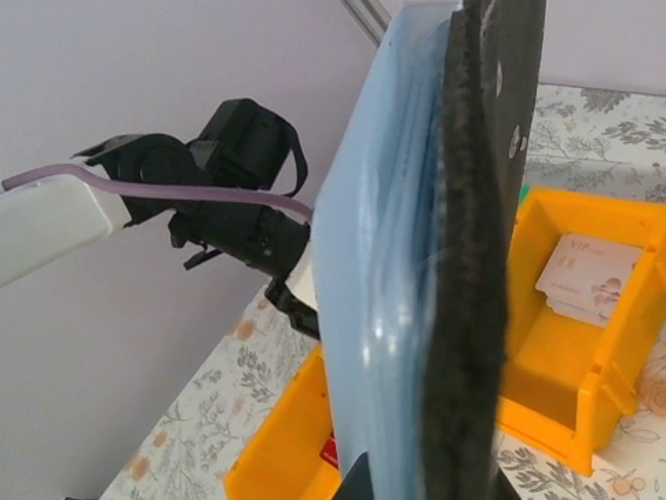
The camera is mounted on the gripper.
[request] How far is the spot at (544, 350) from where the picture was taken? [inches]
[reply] 17.7 inches
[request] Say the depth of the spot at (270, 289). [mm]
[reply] 565 millimeters
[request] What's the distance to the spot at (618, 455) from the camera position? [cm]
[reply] 37.1 centimeters
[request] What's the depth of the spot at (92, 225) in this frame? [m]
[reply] 0.451 meters
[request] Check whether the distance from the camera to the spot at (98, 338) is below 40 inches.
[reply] Yes
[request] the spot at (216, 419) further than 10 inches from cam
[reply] Yes
